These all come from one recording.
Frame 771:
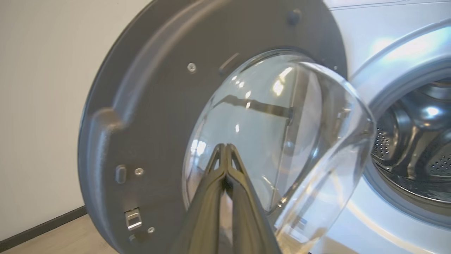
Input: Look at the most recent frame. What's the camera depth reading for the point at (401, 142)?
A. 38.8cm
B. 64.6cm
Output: A
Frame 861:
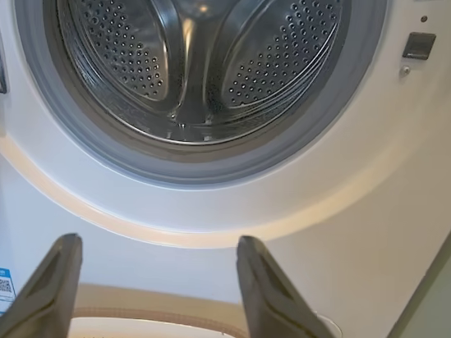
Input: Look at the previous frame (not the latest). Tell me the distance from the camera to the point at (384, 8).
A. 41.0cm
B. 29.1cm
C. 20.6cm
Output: B
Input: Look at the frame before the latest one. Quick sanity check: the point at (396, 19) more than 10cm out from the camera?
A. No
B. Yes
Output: B
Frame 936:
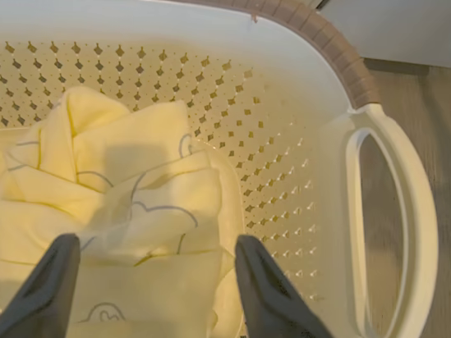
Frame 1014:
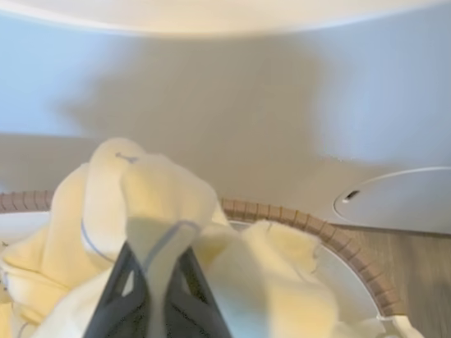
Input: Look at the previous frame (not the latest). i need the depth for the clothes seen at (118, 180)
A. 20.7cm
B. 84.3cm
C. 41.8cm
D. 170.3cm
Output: A
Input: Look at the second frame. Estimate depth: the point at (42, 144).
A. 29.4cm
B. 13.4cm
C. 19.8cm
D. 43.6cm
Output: D
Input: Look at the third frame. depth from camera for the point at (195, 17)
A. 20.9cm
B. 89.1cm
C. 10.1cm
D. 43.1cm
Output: A
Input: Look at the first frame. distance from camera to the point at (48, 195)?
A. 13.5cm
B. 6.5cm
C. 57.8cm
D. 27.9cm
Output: C
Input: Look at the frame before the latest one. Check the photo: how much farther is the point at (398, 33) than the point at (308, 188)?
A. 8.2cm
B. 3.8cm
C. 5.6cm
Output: A
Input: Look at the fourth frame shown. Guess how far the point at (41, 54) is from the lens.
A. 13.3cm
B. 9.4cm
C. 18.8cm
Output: C
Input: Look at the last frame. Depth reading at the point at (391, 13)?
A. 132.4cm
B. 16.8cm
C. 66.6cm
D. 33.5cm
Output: B
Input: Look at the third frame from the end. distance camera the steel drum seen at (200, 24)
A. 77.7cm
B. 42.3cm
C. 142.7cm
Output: B
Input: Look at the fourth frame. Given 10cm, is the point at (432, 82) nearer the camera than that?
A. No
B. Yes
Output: A
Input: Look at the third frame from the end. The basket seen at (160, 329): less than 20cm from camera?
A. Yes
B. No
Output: B
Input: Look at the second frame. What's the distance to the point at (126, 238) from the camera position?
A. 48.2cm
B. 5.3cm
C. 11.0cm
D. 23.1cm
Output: A
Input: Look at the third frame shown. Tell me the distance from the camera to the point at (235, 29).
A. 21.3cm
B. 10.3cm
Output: A
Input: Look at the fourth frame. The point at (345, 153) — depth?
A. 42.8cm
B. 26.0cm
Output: B
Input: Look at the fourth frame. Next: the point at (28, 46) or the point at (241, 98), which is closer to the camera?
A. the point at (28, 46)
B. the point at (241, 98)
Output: A
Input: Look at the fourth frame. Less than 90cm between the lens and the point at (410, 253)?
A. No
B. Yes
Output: B
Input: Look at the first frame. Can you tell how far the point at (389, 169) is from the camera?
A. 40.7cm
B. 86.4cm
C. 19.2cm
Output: A
